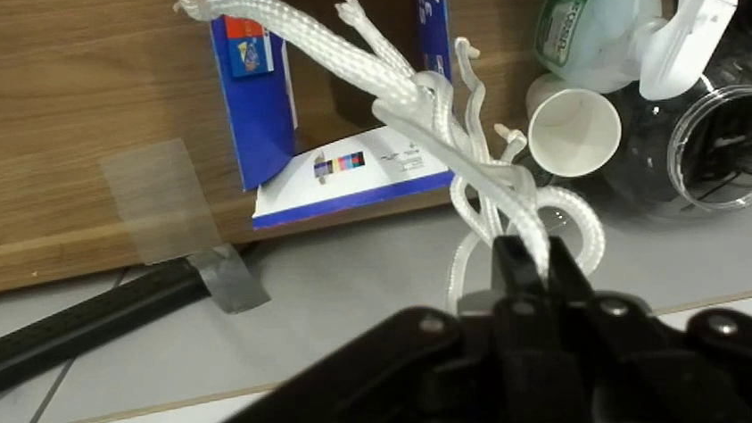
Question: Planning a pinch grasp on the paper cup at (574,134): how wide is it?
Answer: 9.7 cm

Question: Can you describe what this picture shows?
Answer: A black gripper is in front of a knotted white cord, with an open blue and white box, a white cup, a bottle and a clear jar behind it.

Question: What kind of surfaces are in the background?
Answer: Brown wood and grey tiles.

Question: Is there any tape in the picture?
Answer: Yes, clear tape on the left.

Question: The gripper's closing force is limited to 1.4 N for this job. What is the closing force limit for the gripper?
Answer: 1.4 N

